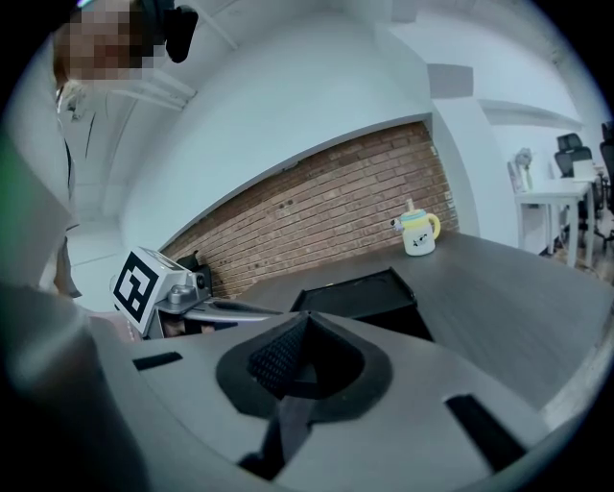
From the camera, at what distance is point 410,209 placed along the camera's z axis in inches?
18.66

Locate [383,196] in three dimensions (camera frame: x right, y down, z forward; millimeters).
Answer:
(457, -281, 800)

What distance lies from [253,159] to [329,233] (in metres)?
0.691

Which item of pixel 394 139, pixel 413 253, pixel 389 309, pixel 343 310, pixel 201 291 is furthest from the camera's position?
pixel 394 139

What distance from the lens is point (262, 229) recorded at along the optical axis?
3.434 feet

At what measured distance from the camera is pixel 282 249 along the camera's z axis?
103.3 cm

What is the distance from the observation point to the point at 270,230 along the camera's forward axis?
103.1 centimetres

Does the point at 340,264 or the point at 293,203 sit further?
the point at 293,203

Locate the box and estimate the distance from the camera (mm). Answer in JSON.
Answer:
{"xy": [360, 293], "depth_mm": 287}

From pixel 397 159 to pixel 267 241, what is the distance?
104.2 cm

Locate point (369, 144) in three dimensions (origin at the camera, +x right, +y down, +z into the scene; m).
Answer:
(0.383, -0.608, 0.757)

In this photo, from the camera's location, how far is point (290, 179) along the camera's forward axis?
926mm

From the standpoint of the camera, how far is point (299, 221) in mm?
963

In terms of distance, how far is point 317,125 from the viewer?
0.696 meters

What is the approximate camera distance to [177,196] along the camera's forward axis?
42.90 inches

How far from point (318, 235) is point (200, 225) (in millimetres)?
1152

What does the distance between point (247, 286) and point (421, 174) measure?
1.543m

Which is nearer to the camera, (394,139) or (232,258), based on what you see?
(394,139)
